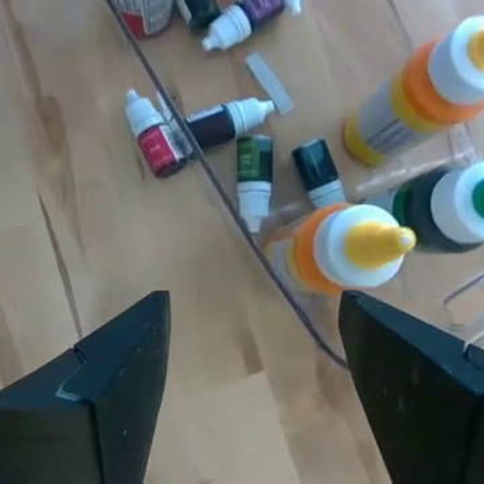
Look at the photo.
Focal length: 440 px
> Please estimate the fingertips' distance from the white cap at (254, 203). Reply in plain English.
From the end effector fingertips to the white cap at (254, 203) it is 12.2 centimetres.
